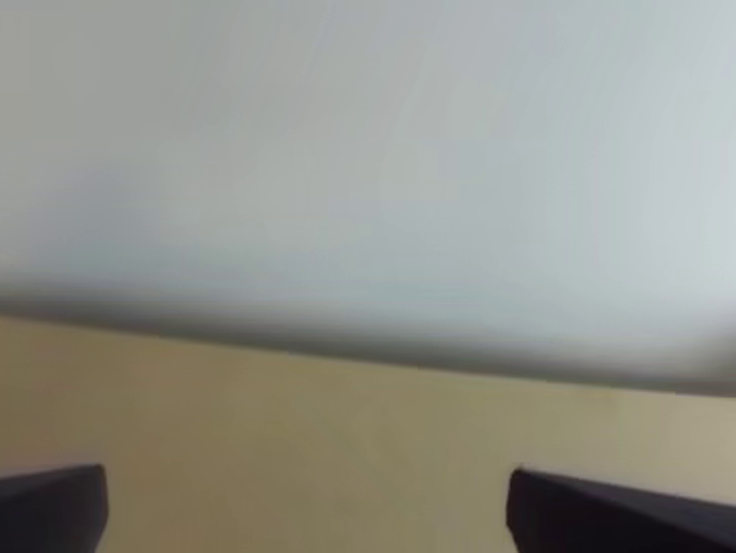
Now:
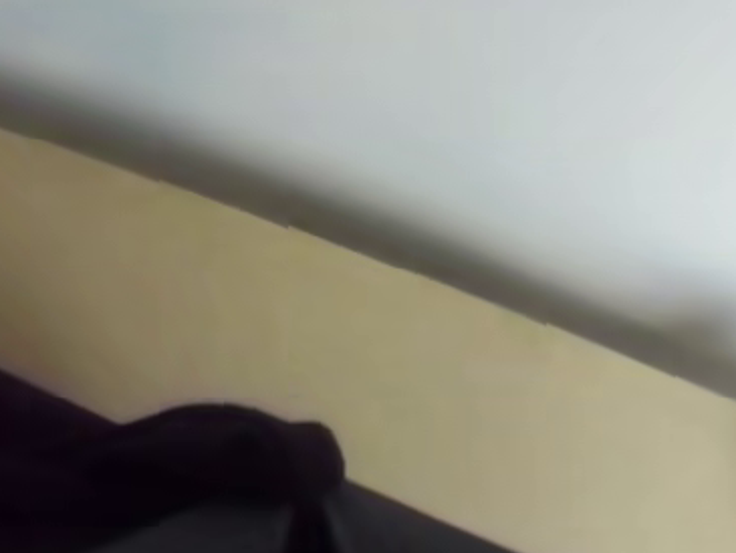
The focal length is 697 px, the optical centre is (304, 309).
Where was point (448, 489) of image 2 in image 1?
hidden
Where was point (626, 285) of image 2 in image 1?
[667, 345]
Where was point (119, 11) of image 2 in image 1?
[193, 224]
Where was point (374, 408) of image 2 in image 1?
[494, 479]
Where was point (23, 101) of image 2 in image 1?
[118, 323]
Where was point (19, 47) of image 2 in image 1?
[109, 273]
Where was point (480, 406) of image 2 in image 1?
[579, 458]
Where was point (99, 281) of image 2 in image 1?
[243, 430]
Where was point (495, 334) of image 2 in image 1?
[571, 403]
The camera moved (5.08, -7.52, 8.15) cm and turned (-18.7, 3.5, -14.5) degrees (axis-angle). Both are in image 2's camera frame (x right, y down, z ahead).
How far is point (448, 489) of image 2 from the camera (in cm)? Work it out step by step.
In image 1: hidden, so can't triangulate
Depth ≈ 43.2 cm
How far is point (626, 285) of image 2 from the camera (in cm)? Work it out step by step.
In image 1: (667, 345)
Lens distortion: too large to triangulate
Depth ≈ 67.7 cm
